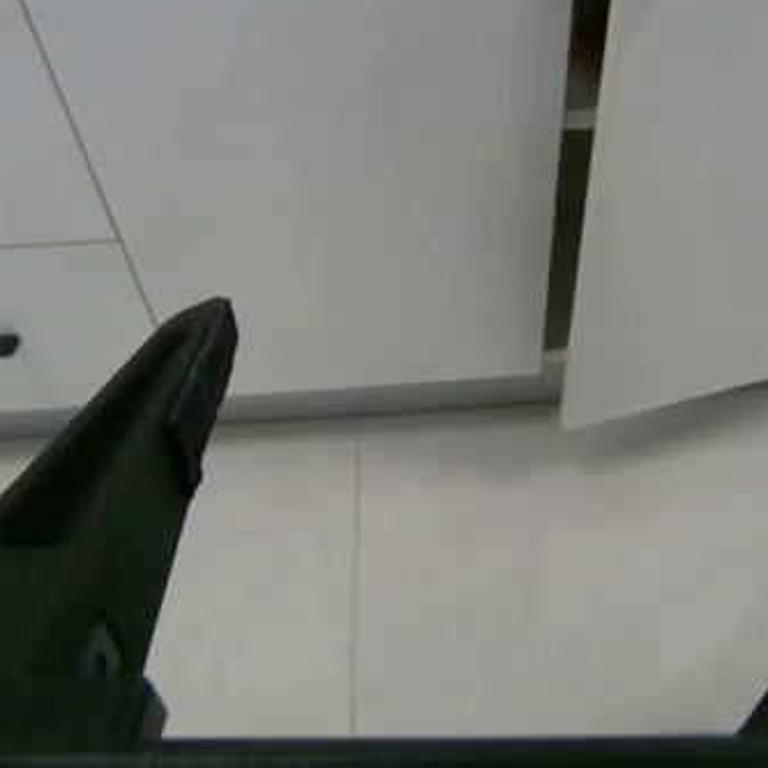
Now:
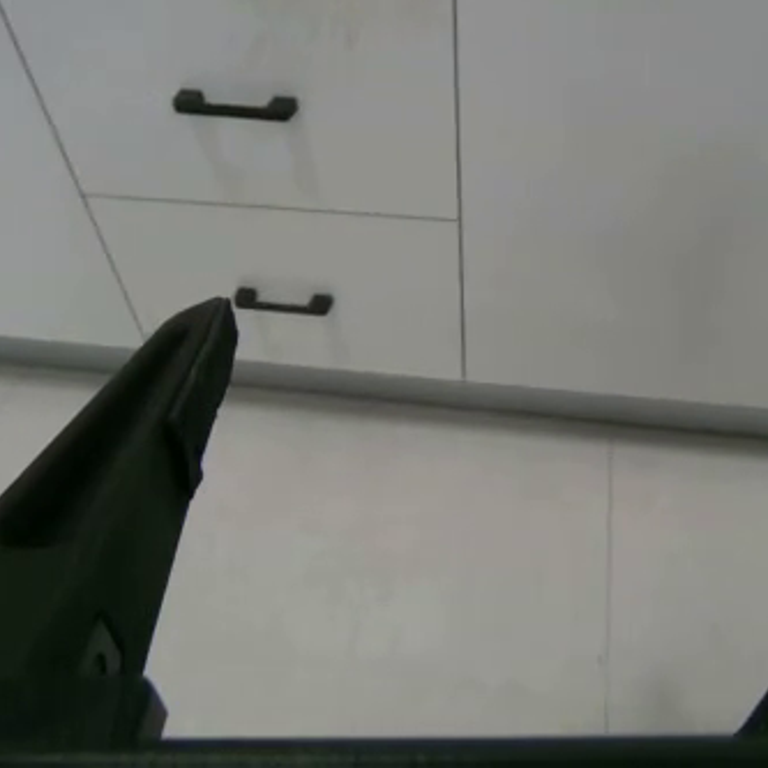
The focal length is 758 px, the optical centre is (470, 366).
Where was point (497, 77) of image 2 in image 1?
[98, 90]
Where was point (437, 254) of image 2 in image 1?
[107, 277]
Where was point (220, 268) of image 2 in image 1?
out of view
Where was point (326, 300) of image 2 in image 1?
[11, 340]
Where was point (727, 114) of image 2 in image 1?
[339, 101]
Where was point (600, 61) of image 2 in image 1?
[196, 62]
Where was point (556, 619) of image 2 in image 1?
[302, 624]
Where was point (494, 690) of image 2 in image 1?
[237, 709]
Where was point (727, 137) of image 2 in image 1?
[347, 124]
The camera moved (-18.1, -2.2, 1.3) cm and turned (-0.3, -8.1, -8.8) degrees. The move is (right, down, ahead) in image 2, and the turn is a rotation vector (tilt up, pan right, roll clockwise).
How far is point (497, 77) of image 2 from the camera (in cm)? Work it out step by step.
In image 1: (98, 90)
Lens distortion: small
Corrected for the turn = (98, 90) rotated by (0.3, 8.1, 8.8) degrees = (266, 57)
Disparity in x = 266 − 497 = -231 px
Pixels from centre = 266 − 470 = -204 px
Depth = (focal length × move right − pixels from centre × move ahead) ÷ disparity = (758 × (-18.1) − (-204) × 1.3) ÷ (-231) = (-13719.8 − (-265.2)) ÷ (-231) = -13454.6 ÷ (-231) = 58.2 cm
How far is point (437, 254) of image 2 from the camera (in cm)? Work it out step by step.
In image 1: (107, 277)
Lens distortion: small
Corrected for the turn = (107, 277) rotated by (0.3, 8.1, 8.8) degrees = (247, 234)
Disparity in x = 247 − 437 = -190 px
Pixels from centre = 247 − 470 = -223 px
Depth = (focal length × move right − pixels from centre × move ahead) ÷ disparity = (758 × (-18.1) − (-223) × 1.3) ÷ (-190) = (-13719.8 − (-289.9)) ÷ (-190) = -13429.9 ÷ (-190) = 70.7 cm
